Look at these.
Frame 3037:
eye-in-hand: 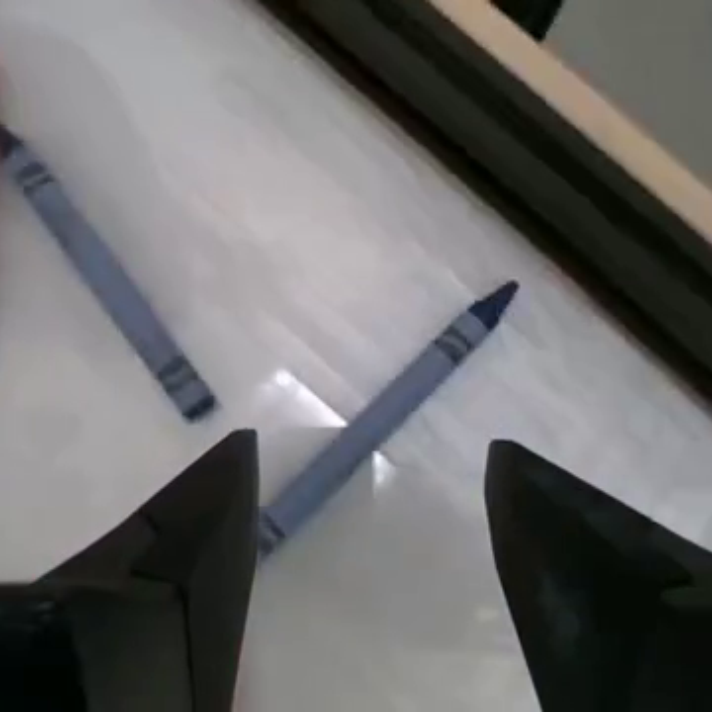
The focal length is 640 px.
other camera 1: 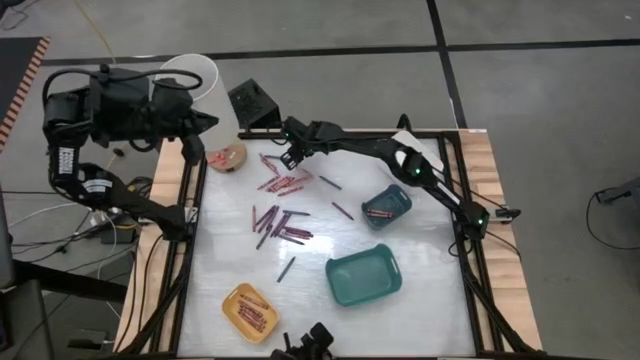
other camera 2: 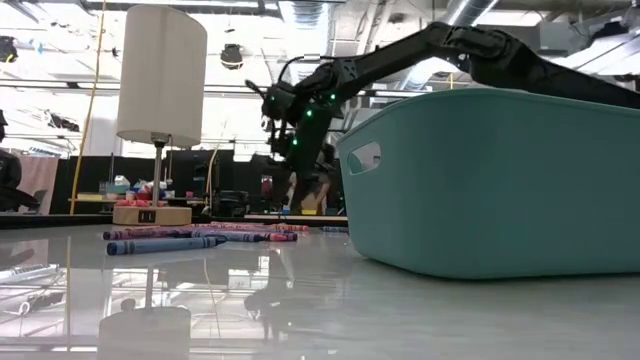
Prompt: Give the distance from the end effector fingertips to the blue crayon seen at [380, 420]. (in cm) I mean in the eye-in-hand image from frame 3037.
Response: approx. 5.5 centimetres

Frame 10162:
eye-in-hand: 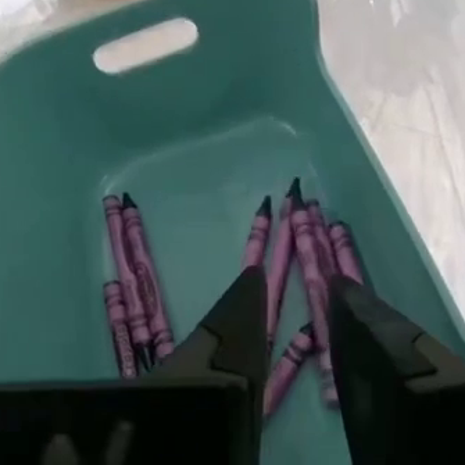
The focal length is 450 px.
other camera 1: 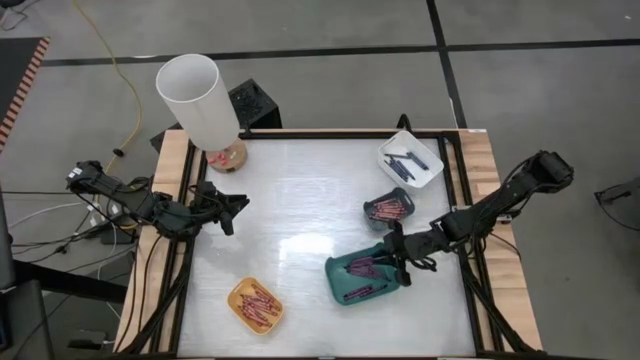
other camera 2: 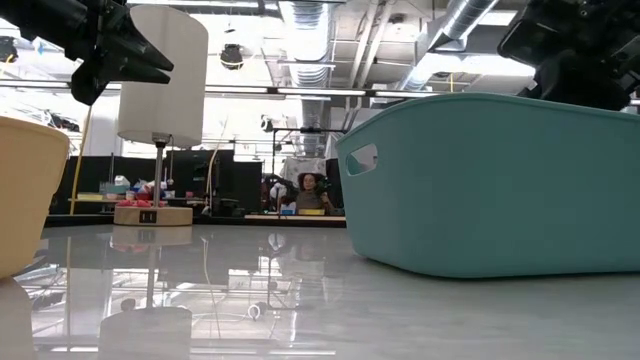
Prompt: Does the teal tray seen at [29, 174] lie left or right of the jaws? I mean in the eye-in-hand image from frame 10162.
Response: left

